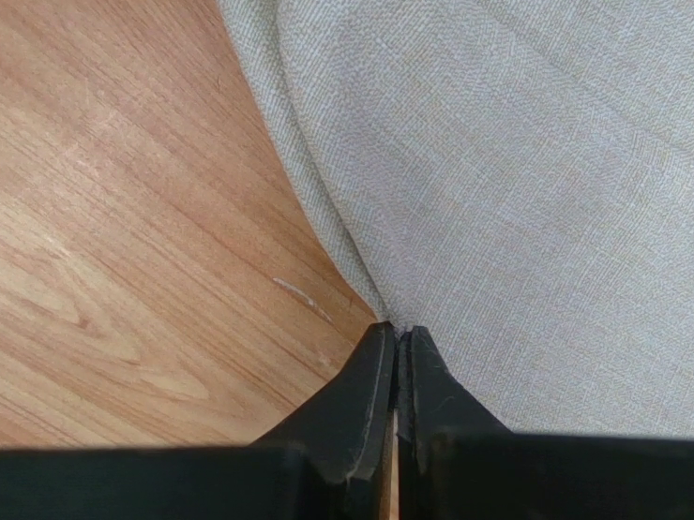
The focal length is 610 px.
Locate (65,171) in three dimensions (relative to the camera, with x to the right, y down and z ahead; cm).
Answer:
(-6.6, -2.1, 14.8)

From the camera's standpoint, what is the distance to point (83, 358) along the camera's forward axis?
156 mm

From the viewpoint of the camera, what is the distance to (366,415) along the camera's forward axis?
0.294 ft

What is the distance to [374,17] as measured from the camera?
14.2cm

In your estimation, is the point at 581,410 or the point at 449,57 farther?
the point at 581,410

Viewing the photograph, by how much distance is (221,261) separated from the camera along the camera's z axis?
6.13 inches

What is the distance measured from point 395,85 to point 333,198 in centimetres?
3.1

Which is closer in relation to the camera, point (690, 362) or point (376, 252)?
point (376, 252)

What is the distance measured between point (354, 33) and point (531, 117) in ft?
0.17

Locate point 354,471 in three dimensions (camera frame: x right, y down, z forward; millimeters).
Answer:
(1, 23, 64)

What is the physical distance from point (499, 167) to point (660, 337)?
73mm

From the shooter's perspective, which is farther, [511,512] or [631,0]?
[631,0]

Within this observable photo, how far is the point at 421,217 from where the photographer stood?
155mm

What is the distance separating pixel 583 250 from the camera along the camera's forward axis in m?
0.16

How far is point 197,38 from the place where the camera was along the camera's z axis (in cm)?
14.6

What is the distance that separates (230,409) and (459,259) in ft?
0.24

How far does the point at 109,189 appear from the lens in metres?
0.15
